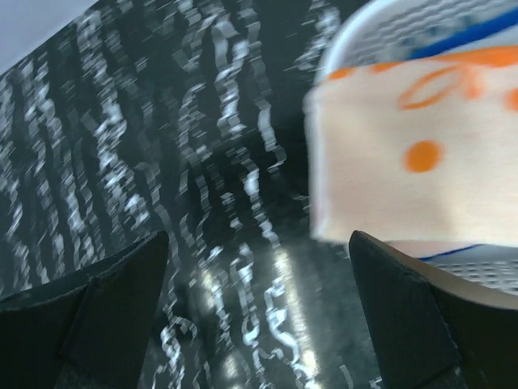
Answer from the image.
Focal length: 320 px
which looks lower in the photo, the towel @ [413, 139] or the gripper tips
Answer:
the gripper tips
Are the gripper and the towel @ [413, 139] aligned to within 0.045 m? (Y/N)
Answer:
N
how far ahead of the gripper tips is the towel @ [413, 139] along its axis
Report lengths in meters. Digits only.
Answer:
0.089
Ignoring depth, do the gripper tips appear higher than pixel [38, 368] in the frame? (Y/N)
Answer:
Y
